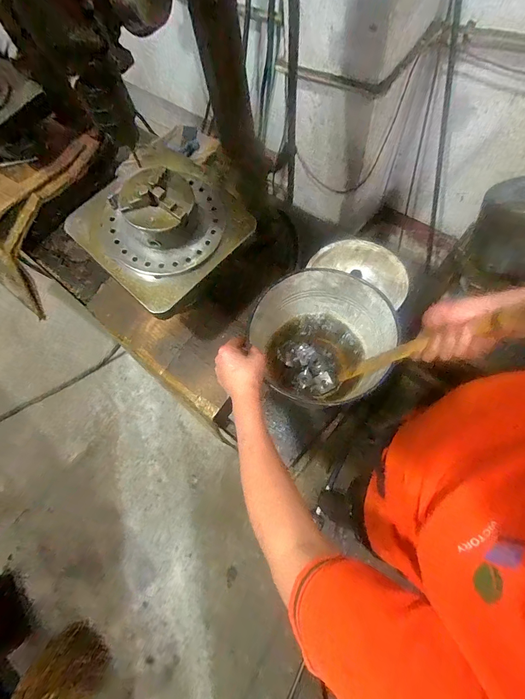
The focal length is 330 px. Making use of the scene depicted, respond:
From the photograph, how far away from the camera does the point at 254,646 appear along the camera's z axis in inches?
44.97

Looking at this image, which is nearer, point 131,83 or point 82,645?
point 82,645

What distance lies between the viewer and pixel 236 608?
3.890 feet

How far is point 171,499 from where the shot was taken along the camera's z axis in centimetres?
132.0

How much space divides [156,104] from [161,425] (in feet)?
6.197

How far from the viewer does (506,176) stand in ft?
3.633

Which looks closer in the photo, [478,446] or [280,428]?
[478,446]

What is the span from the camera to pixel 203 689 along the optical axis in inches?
43.16

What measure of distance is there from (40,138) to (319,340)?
109.5 centimetres

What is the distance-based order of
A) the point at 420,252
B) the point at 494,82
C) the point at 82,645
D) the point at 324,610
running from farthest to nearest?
the point at 420,252 → the point at 82,645 → the point at 494,82 → the point at 324,610

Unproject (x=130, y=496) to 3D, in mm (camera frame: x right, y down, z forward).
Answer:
(-550, 611, 1356)

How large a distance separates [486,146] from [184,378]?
1.220 metres

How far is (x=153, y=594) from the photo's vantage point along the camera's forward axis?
1216 mm

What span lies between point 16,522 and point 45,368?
698 millimetres

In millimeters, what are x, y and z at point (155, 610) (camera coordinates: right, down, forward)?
(-395, 962, 1199)

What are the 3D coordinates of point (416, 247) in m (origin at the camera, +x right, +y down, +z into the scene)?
(0.746, -0.495, 1.573)

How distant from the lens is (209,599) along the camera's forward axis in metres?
1.202

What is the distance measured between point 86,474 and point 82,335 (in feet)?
2.256

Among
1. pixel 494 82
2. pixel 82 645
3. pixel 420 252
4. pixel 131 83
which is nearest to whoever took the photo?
pixel 494 82

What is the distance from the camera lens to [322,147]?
1.152 m

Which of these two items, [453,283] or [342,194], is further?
[342,194]

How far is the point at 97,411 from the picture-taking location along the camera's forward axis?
150.3cm

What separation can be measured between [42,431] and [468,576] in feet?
5.778
